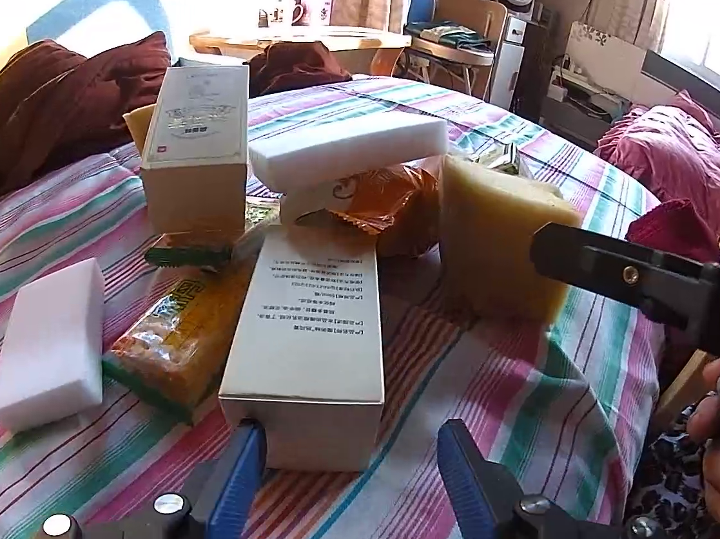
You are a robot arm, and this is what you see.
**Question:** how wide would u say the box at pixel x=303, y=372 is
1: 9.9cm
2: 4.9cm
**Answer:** 2

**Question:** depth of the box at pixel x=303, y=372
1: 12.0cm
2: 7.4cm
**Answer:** 1

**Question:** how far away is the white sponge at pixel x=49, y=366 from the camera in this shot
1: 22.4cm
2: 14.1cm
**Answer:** 2

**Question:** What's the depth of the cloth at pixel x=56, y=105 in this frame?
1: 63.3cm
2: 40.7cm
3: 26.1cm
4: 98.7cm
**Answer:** 3

